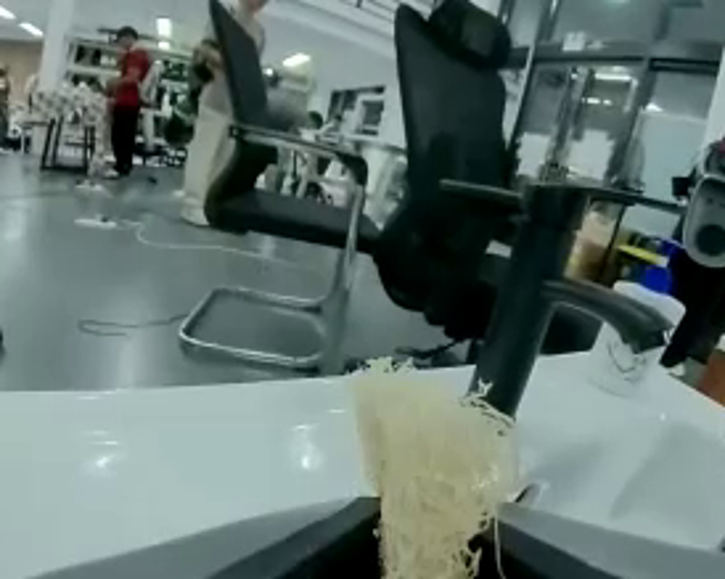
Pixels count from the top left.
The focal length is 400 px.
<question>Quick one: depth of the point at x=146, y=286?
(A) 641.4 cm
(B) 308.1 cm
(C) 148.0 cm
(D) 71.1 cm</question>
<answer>(C) 148.0 cm</answer>
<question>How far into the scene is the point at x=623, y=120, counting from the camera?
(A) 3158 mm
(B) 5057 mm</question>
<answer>(A) 3158 mm</answer>
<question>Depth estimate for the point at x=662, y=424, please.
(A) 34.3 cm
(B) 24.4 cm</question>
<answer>(A) 34.3 cm</answer>
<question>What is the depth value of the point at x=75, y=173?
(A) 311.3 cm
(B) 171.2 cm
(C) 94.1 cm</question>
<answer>(A) 311.3 cm</answer>
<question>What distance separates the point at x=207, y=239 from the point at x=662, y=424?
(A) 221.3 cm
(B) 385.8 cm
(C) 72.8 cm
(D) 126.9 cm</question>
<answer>(A) 221.3 cm</answer>
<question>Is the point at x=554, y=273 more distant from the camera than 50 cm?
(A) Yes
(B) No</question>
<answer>(B) No</answer>
